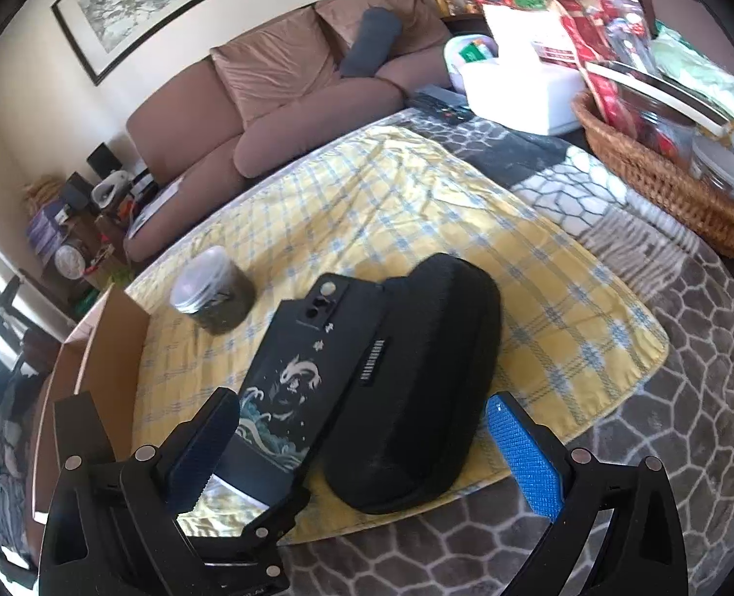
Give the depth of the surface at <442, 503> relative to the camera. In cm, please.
14 cm
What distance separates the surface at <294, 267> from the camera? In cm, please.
32 cm
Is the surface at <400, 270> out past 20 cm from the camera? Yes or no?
Yes
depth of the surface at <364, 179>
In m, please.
0.38 m
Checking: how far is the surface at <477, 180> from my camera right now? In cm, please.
29 cm
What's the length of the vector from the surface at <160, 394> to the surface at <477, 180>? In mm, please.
437 mm
